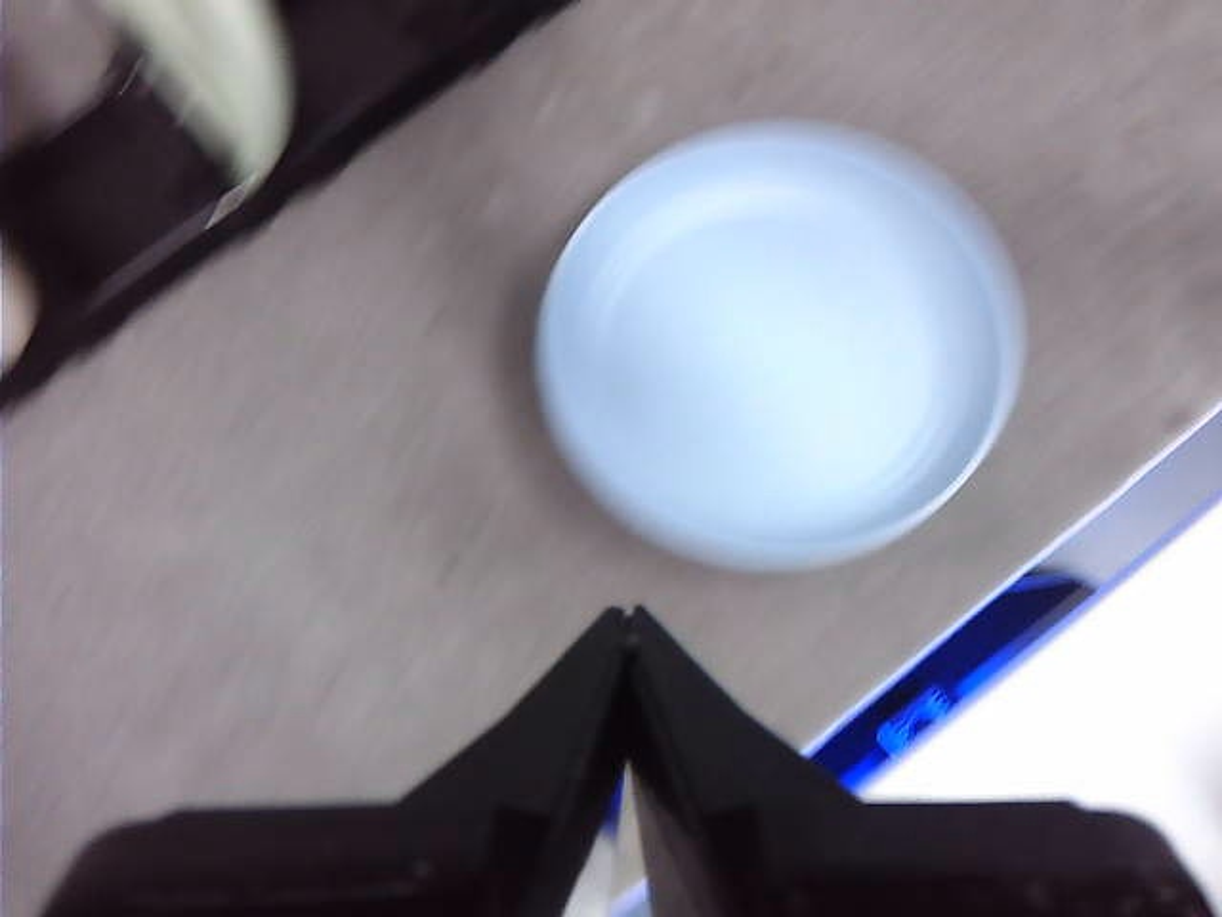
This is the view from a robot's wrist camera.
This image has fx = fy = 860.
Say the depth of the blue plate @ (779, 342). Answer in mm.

387 millimeters from the camera.

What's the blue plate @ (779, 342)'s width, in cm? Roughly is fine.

It's about 20 centimeters across.

